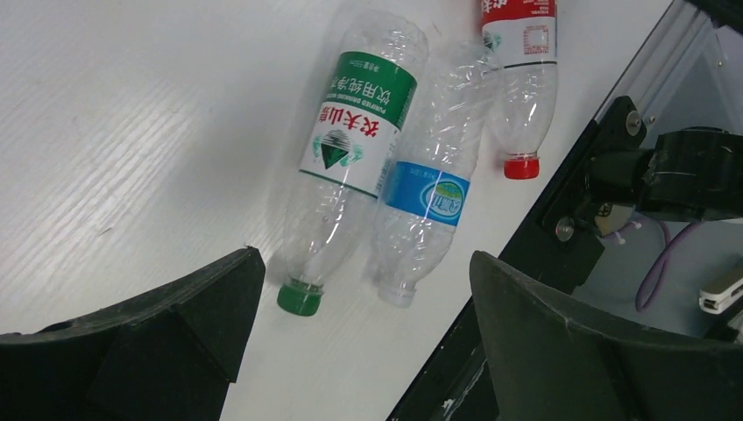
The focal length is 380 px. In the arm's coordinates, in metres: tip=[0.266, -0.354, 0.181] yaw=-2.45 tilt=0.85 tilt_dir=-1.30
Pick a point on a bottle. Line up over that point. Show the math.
Bottle: at (344, 166)
Going straight down, the gripper lands at: (287, 211)
Gap right in the image: about 0.030 m
Gap up in the image: about 0.035 m
Image right, in the arm's axes = (cos(yaw), sin(yaw)) = (cos(-2.45), sin(-2.45)) = (-0.770, -0.638)
Image up, in the arm's axes = (-sin(yaw), cos(yaw)) = (0.638, -0.770)
Move = gap right * image right + gap up * image up = 0.030 * (-0.770, -0.638) + 0.035 * (0.638, -0.770) = (-0.001, -0.046) m
Goal = tip + move = (0.266, -0.354) + (-0.001, -0.046) = (0.265, -0.400) m
Length of the move = sqrt((-0.001)^2 + (-0.046)^2) = 0.046 m
Lined up to begin with (within 0.02 m)? 0.046 >= 0.02, so no
